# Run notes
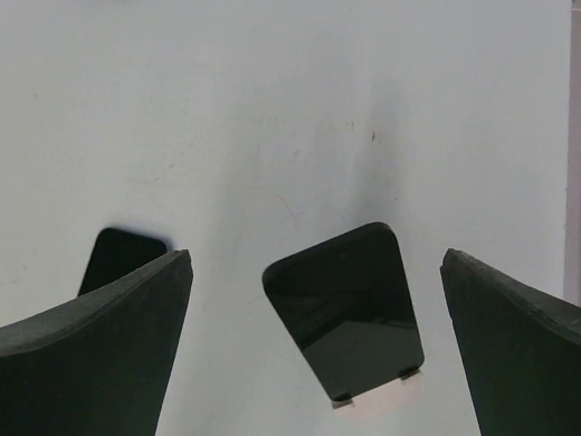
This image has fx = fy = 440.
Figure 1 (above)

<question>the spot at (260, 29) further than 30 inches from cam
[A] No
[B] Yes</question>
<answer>A</answer>
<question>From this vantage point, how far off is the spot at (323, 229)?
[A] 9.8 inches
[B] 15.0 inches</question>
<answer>B</answer>
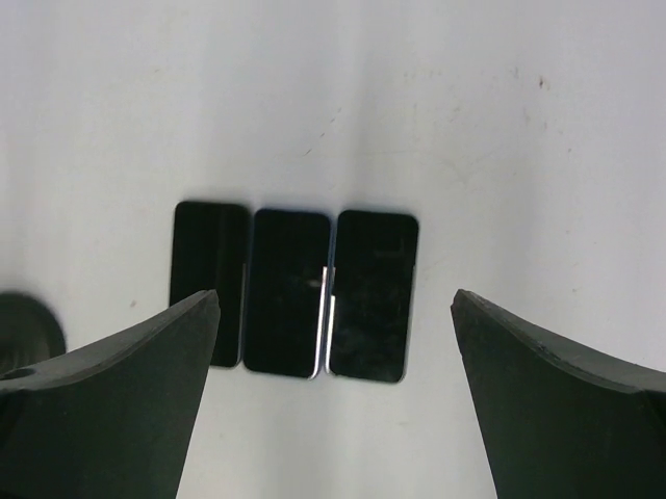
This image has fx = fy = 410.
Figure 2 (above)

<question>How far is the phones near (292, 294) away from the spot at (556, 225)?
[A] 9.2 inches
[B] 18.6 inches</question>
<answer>A</answer>
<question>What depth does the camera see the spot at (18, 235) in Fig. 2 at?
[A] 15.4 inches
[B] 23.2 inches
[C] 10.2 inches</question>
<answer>A</answer>
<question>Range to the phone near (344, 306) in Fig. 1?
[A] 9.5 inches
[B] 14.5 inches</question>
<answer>A</answer>
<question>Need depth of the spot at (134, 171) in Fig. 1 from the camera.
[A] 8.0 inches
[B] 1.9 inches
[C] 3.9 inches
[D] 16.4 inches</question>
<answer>D</answer>
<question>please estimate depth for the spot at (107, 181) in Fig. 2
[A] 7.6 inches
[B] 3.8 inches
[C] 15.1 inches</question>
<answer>C</answer>
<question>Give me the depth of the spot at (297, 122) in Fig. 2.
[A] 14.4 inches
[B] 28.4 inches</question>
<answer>A</answer>
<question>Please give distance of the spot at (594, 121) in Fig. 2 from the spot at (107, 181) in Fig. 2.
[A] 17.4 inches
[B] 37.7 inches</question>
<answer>A</answer>
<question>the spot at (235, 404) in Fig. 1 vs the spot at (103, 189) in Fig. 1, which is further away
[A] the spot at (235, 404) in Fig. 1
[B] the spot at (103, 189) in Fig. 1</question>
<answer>B</answer>
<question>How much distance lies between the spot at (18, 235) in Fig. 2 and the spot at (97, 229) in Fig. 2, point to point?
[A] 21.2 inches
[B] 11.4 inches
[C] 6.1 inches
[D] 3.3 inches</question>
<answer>D</answer>
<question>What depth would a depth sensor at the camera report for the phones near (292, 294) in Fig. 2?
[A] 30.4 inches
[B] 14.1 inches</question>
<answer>B</answer>
